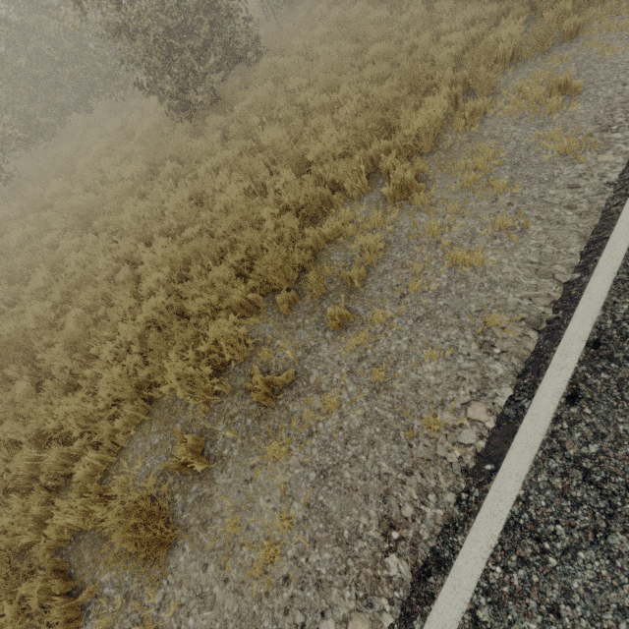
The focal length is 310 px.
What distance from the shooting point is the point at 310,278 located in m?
4.18

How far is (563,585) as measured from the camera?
81.2 inches

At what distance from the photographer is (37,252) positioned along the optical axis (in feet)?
25.7

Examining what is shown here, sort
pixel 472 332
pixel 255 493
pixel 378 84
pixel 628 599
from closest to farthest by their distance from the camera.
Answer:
pixel 628 599 < pixel 255 493 < pixel 472 332 < pixel 378 84

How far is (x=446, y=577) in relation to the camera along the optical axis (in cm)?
230

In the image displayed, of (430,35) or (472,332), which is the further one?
(430,35)

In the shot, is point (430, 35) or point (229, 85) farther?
point (229, 85)

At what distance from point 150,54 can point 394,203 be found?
8.21 metres

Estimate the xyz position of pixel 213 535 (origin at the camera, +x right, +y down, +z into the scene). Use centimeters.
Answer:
(-100, 218, 311)

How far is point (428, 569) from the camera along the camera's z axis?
241 centimetres

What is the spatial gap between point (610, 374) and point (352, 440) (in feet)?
7.57

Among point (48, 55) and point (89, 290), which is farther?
point (48, 55)

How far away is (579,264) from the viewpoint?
3393 millimetres

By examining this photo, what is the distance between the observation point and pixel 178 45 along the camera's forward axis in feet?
27.9

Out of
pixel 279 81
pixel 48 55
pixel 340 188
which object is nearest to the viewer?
pixel 340 188

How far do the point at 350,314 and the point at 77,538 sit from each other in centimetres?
405

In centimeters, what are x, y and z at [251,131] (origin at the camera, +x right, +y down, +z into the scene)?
(-167, -483, 828)

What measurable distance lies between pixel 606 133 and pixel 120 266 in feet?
28.7

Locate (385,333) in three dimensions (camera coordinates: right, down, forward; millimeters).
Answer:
(851, 229, 3756)

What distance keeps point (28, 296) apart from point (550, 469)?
9.27 m

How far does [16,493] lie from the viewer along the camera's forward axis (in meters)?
4.17

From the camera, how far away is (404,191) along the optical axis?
4961 millimetres

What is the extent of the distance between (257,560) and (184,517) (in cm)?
95
